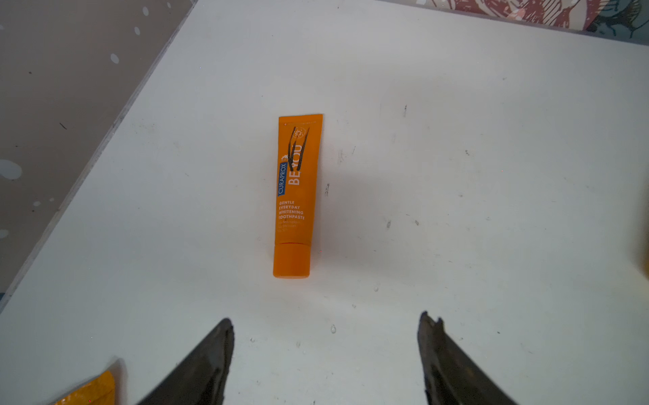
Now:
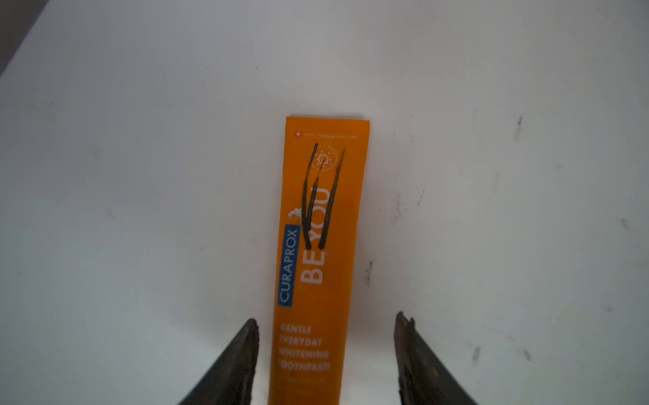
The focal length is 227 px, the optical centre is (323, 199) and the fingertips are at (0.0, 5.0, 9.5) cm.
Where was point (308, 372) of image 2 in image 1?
[293, 218]
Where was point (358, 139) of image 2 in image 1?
[316, 122]
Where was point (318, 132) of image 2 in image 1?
[295, 122]
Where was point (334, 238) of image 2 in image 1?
[304, 165]
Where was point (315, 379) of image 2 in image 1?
[297, 221]
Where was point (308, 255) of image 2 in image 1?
[292, 173]
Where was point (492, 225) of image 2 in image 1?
[393, 159]
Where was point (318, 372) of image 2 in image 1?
[298, 219]
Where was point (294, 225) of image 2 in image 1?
[284, 162]
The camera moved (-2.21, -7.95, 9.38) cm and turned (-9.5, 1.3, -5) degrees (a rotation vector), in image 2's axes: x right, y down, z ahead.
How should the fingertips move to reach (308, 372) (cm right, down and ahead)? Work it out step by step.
In image 1: (293, 218)
Lens distortion: small
Corrected for the turn = (293, 218) rotated by (9.5, -1.3, 5) degrees = (288, 177)
Shift in y = 177 - 372 = -195 px
Pixels from centre = 177 - 199 = -22 px
Depth = (focal length × move down - pixels from centre × move ahead) / shift = (227 × (-7.95) - (-22) × 9.38) / (-195) = (-1804.65 - (-206.36)) / (-195) = -1598.29 / (-195) = 8.2 cm
Right of the camera ≈ -0.5 cm
Down from the camera ≈ 5.8 cm
From the fingertips = (right, down, depth) - fingertips = (-0.5, 5.8, 8.2) - (0.0, 5.0, 9.5) = (-0.5, 0.8, -1.3) cm
Would closing now pinch that exact spot? yes
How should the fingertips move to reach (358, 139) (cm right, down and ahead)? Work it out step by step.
In image 1: (316, 122)
Lens distortion: small, but non-square pixels can throw off triangulation
Estimated depth ≈ 11.8 cm
Right of the camera ≈ 1.8 cm
Down from the camera ≈ -2.9 cm
From the fingertips = (right, down, depth) - fingertips = (1.8, -2.9, 11.8) - (0.0, 5.0, 9.5) = (1.8, -7.9, 2.3) cm
Would closing now pinch that exact spot? no
